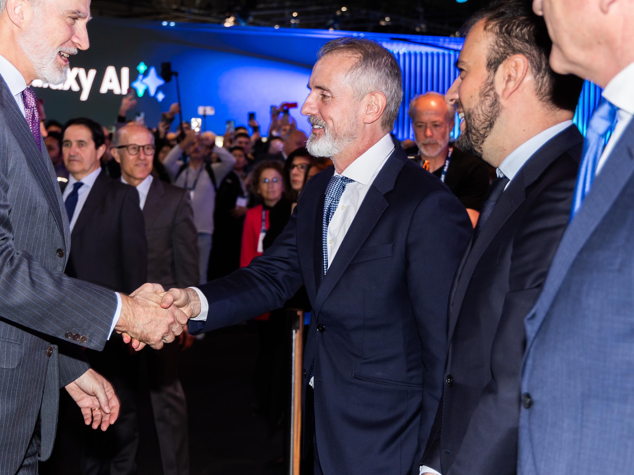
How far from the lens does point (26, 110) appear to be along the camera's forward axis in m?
2.23

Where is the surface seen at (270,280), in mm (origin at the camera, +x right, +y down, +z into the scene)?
(-161, 147, 2828)

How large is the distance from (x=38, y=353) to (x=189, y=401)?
14.8ft

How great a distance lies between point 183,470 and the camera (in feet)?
14.3

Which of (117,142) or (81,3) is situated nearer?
(81,3)

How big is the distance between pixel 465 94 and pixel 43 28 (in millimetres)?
1184

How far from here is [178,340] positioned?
4463 millimetres

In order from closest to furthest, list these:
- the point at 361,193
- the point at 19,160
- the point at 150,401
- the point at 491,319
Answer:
the point at 491,319
the point at 19,160
the point at 361,193
the point at 150,401

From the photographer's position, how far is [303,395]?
2.65 m

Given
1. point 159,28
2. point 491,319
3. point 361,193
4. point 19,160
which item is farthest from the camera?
point 159,28

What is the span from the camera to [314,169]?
5.65 m

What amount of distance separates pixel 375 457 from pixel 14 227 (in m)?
1.15

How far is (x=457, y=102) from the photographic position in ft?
6.67

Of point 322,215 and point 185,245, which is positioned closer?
point 322,215

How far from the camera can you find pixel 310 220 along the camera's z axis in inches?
104

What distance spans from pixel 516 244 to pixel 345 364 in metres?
0.87

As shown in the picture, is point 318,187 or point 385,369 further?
point 318,187

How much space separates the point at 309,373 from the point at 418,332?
0.43 metres

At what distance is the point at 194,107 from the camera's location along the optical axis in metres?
16.4

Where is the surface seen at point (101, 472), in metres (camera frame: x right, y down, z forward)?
(-1.15, 1.25, 4.32)

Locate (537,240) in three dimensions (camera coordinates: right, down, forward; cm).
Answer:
(42, 1, 155)

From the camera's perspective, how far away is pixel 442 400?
181 centimetres

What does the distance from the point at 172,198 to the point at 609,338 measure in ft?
12.9
